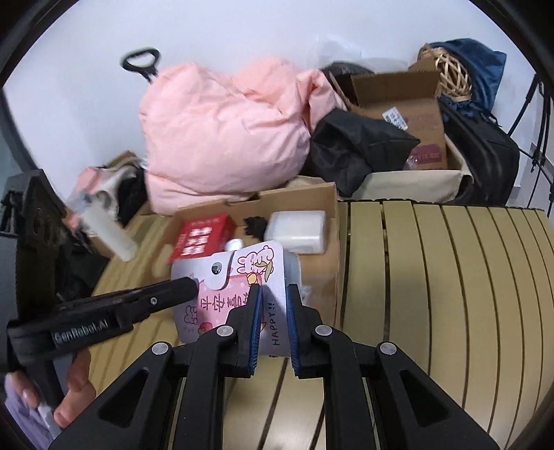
The point at 295,297 lies at roughly 10.4 centimetres from the camera.
In the depth comparison of the point at 199,312 and the point at 236,349, the closer one is the point at 236,349.
The point at 412,181 appears at a camera distance of 32.4 centimetres.
